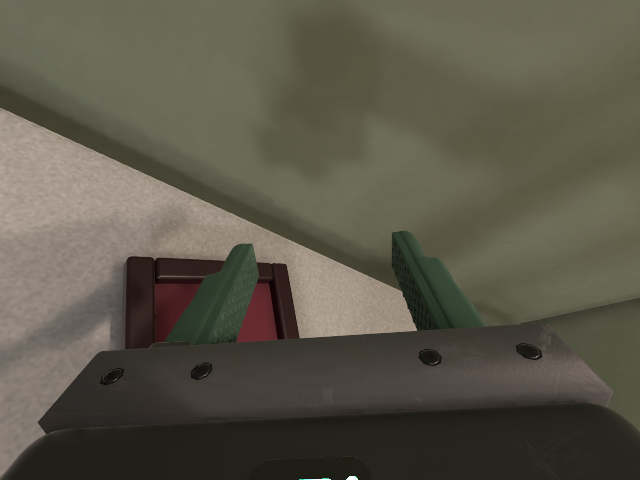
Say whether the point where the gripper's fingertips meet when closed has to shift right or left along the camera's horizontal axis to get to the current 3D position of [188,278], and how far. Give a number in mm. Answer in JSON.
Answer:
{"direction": "left", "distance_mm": 124}

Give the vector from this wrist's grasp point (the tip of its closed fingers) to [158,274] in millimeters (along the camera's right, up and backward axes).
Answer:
(-144, -23, -112)

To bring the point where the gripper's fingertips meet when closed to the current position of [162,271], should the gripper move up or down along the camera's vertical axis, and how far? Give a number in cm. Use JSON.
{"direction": "down", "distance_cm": 2.1}

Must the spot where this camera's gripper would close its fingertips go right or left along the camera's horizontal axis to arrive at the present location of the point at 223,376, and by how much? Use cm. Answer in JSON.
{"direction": "left", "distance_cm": 2.3}

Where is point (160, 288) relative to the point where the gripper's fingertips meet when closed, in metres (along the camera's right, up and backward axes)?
(-0.147, -0.037, -0.120)

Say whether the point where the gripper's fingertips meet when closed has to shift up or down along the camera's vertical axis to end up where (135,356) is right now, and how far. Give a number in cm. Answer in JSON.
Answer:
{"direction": "down", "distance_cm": 2.1}

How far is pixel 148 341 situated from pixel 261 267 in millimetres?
131

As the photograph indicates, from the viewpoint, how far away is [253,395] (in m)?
0.063

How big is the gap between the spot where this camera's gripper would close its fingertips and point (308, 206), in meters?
0.292

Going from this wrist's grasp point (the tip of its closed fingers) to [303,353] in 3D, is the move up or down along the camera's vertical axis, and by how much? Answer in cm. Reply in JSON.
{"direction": "down", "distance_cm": 1.9}

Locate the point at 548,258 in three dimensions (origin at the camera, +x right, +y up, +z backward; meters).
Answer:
(0.390, -0.032, -0.533)

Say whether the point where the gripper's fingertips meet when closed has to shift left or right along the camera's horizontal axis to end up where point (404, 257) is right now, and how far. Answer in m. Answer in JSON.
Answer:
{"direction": "right", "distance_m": 0.034}

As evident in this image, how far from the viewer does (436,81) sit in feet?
0.950

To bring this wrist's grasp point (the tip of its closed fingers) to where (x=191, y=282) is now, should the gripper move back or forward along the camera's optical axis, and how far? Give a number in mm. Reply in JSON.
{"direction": "forward", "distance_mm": 136}

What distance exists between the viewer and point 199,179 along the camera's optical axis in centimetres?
41.4

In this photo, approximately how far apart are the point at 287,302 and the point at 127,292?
156 millimetres

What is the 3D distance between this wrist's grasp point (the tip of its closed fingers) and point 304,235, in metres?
0.349

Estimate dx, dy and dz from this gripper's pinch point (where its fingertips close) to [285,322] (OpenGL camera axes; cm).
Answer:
(-3.9, -8.2, -17.3)

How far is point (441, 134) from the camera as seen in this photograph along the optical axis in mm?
337
